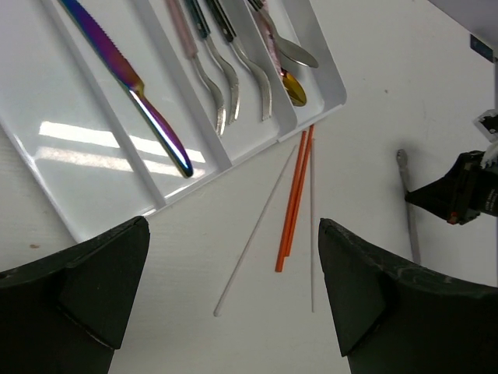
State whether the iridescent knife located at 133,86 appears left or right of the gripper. left
